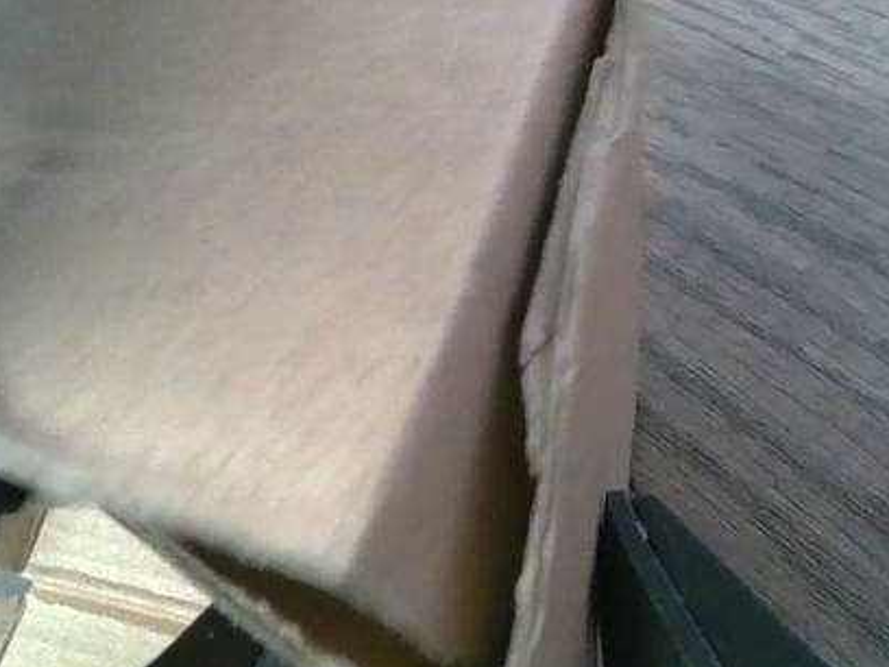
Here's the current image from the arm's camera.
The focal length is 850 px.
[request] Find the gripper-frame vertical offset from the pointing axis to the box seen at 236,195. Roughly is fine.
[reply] Around 5 centimetres up, I think.
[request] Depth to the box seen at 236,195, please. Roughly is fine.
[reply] Its depth is about 6 centimetres.
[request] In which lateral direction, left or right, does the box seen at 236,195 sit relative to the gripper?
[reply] Left, I think.
